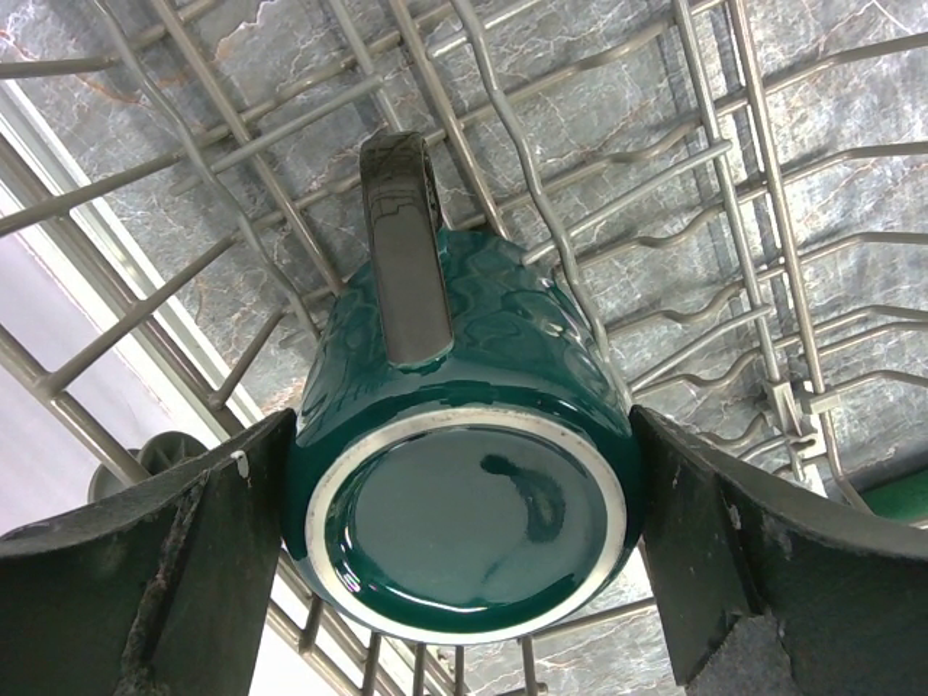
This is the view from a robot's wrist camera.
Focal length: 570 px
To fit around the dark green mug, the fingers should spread 0.075 m.
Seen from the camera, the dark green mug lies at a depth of 0.112 m.
